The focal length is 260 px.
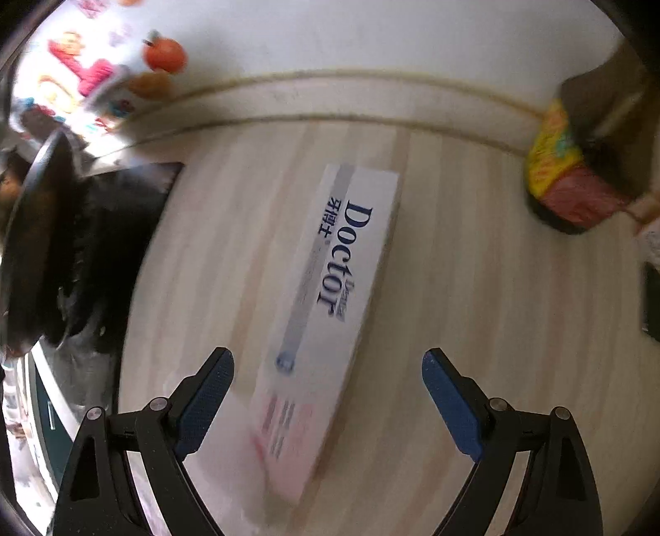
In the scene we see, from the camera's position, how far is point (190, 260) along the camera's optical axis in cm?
26.5

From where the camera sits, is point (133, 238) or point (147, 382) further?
point (133, 238)

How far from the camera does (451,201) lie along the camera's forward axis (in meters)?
0.23

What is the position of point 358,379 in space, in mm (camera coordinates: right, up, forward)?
(25, -94, 199)

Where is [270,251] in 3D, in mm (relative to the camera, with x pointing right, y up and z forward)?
(-58, 17, 246)

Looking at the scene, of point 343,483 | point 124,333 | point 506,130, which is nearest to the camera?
point 343,483

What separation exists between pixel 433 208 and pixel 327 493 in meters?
0.30

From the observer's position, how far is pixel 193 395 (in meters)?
0.07

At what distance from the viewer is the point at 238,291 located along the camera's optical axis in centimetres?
24.2

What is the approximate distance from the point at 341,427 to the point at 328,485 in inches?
2.68

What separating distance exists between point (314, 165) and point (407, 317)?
0.19m

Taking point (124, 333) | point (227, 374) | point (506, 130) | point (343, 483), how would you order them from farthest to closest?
point (124, 333) > point (506, 130) > point (343, 483) > point (227, 374)

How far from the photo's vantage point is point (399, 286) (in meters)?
0.21

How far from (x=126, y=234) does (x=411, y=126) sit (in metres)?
0.42

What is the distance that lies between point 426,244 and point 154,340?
324 mm

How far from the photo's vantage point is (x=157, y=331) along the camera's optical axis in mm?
251

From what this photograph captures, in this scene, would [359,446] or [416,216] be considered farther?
[416,216]

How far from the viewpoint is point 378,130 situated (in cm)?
26.5

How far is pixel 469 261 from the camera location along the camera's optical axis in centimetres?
20.7

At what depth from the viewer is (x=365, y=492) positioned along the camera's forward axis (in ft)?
0.54

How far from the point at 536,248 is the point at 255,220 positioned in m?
0.30

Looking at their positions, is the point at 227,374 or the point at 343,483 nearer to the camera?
the point at 227,374

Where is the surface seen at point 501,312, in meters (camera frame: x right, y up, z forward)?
(0.155, -0.039, 0.189)
